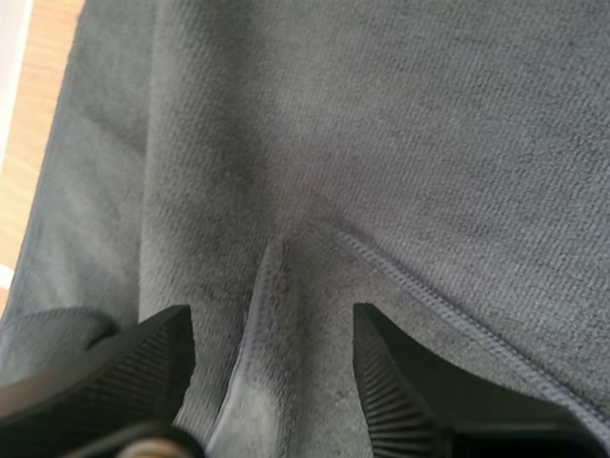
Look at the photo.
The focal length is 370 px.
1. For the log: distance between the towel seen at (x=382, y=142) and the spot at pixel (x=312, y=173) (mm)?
Close to 32 millimeters.
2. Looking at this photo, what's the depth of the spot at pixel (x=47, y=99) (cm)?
Its depth is about 20.3 centimeters.
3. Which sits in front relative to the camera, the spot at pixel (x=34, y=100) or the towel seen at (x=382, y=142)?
It's the towel seen at (x=382, y=142).
